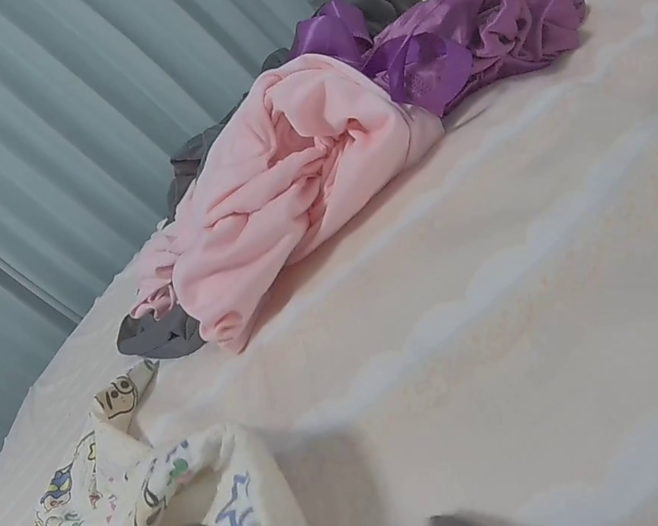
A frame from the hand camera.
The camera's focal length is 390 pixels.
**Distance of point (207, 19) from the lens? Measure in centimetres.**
126.3 centimeters.

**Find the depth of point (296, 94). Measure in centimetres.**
22.6 centimeters.

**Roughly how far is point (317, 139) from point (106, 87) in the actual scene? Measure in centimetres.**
139.2 centimeters.

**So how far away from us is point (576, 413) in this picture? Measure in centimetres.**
8.4 centimeters.

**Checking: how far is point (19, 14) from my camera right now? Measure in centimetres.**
104.4 centimeters.

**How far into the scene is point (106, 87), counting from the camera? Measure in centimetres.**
123.6 centimeters.

